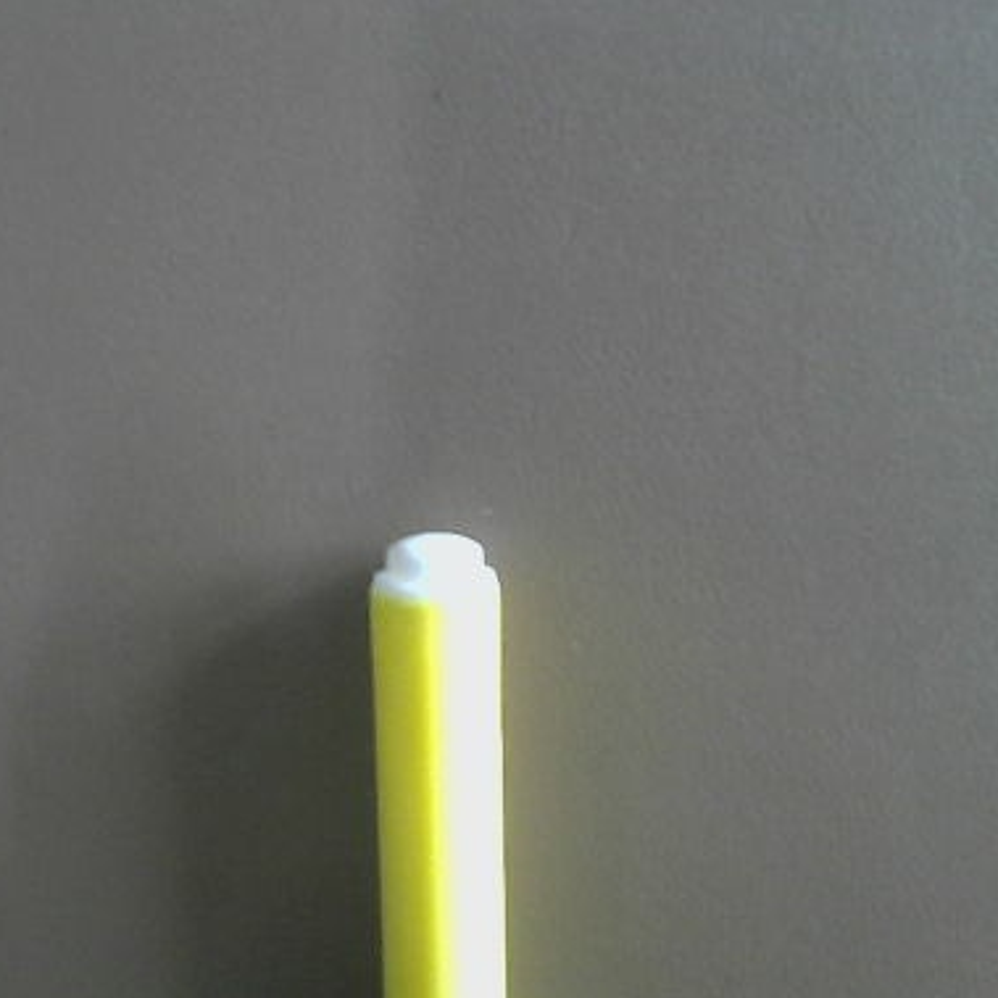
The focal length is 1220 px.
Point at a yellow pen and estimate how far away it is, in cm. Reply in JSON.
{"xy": [438, 588], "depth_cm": 14.9}
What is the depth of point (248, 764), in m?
0.163
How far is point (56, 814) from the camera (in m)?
0.165
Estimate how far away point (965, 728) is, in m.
0.160
